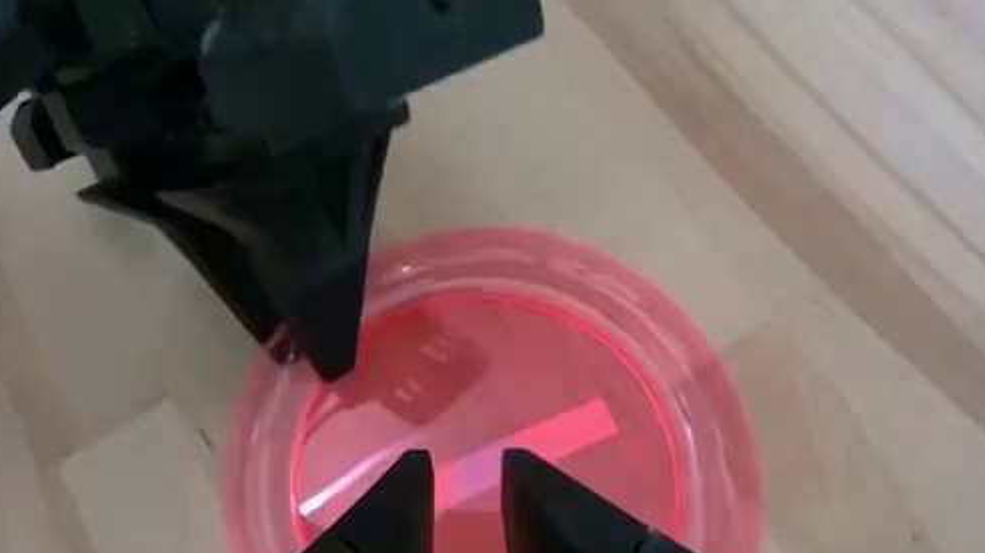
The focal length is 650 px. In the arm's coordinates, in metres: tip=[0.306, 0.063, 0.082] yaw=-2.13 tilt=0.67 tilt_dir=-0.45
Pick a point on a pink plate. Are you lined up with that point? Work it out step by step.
Pink plate: at (581, 357)
Where the gripper would land if it went straight down: (479, 511)
Gap right in the image ≈ 0.034 m
Gap up in the image ≈ 0.049 m
Image right, in the arm's axes = (cos(yaw), sin(yaw)) = (cos(-2.13), sin(-2.13)) = (-0.531, -0.848)
Image up, in the arm's axes = (-sin(yaw), cos(yaw)) = (0.848, -0.531)
Move = gap right × image right + gap up × image up = 0.034 × (-0.531, -0.848) + 0.049 × (0.848, -0.531) = (0.023, -0.055) m
Goal = tip + move = (0.306, 0.063) + (0.023, -0.055) = (0.329, 0.008) m
Length of the move = √(0.023² + (-0.055)²) = 0.060 m
Lined up (within 0.02 m)? 0.060 ≥ 0.02, so no
